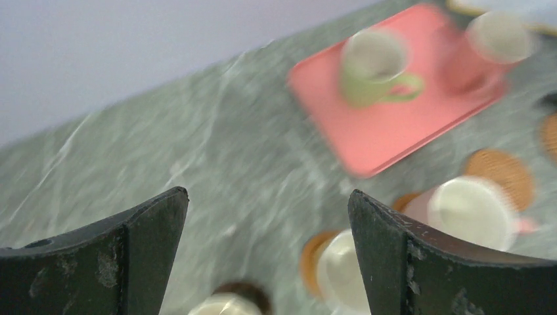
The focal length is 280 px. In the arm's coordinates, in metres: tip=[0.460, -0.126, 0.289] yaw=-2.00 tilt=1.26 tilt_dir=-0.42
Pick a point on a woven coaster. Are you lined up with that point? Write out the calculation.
Woven coaster: pixel (492, 164)
Going straight down, the gripper lands at: (274, 241)
Offset right in the image ~ 0.327 m
Offset up in the image ~ 0.114 m
Image right, in the arm's axes = (cos(yaw), sin(yaw)) = (cos(-2.00), sin(-2.00)) = (-0.416, -0.909)
Image up, in the arm's axes = (-sin(yaw), cos(yaw)) = (0.909, -0.416)
Move = offset right * image right + offset up * image up = 0.327 * (-0.416, -0.909) + 0.114 * (0.909, -0.416) = (-0.032, -0.345) m
Target = tip + move = (0.460, -0.126) + (-0.032, -0.345) = (0.428, -0.471) m
Length of the move = sqrt((-0.032)**2 + (-0.345)**2) = 0.346 m
Lined up (within 0.02 m)? 0.346 >= 0.02, so no
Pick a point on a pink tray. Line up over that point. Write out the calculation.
Pink tray: pixel (376, 134)
Going straight down, the gripper lands at: (274, 241)
Offset right in the image ~ 0.156 m
Offset up in the image ~ 0.164 m
Image right, in the arm's axes = (cos(yaw), sin(yaw)) = (cos(-2.00), sin(-2.00)) = (-0.416, -0.909)
Image up, in the arm's axes = (-sin(yaw), cos(yaw)) = (0.909, -0.416)
Move = offset right * image right + offset up * image up = 0.156 * (-0.416, -0.909) + 0.164 * (0.909, -0.416) = (0.084, -0.210) m
Target = tip + move = (0.460, -0.126) + (0.084, -0.210) = (0.544, -0.336) m
Length of the move = sqrt(0.084**2 + (-0.210)**2) = 0.226 m
Lined up already (within 0.02 m)? 0.226 >= 0.02, so no
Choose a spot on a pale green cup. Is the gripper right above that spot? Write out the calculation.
Pale green cup: pixel (374, 59)
Going straight down, the gripper lands at: (274, 241)
Offset right in the image ~ 0.137 m
Offset up in the image ~ 0.241 m
Image right, in the arm's axes = (cos(yaw), sin(yaw)) = (cos(-2.00), sin(-2.00)) = (-0.416, -0.909)
Image up, in the arm's axes = (-sin(yaw), cos(yaw)) = (0.909, -0.416)
Move = offset right * image right + offset up * image up = 0.137 * (-0.416, -0.909) + 0.241 * (0.909, -0.416) = (0.162, -0.225) m
Target = tip + move = (0.460, -0.126) + (0.162, -0.225) = (0.622, -0.351) m
Length of the move = sqrt(0.162**2 + (-0.225)**2) = 0.277 m
Lined up (within 0.02 m)? 0.277 >= 0.02, so no
